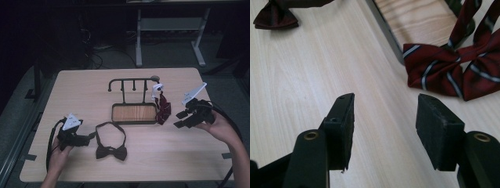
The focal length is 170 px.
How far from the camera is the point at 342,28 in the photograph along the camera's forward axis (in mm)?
251

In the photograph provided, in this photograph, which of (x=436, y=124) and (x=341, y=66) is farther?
(x=341, y=66)

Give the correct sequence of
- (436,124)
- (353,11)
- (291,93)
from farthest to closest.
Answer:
1. (353,11)
2. (291,93)
3. (436,124)

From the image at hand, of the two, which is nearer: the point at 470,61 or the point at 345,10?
the point at 470,61

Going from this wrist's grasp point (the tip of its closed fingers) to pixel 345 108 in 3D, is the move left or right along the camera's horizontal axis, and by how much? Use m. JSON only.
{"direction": "left", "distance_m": 0.020}

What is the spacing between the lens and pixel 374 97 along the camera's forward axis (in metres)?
0.223

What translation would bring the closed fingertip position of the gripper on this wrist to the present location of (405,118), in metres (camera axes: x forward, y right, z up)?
(0.102, 0.033, -0.024)

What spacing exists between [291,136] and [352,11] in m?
0.199

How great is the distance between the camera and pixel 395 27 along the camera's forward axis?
236 millimetres

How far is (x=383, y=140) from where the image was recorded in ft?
0.683

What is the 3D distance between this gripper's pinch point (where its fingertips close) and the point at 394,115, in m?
0.107

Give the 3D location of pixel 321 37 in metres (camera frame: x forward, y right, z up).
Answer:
(0.249, -0.080, 0.083)

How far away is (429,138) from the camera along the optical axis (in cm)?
8.5

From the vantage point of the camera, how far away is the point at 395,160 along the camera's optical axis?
20.2 centimetres

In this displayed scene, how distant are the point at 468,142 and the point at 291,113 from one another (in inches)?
8.43

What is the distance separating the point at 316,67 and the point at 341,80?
1.64 inches

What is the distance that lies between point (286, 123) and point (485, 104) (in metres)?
0.256

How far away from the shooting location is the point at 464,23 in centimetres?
16.5

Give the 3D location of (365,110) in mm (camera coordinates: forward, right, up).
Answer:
(219, -13, -22)

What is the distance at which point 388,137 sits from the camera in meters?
0.209

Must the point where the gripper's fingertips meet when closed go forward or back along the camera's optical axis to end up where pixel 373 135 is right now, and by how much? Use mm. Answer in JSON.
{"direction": "forward", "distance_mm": 98}

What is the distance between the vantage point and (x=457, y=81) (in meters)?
0.203

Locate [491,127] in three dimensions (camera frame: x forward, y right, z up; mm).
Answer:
(208, 141, -40)

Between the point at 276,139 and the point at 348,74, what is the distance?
0.125 meters

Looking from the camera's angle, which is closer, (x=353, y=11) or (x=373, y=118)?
(x=373, y=118)

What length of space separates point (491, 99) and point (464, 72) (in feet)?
0.179

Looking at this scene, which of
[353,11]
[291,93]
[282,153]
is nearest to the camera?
[282,153]
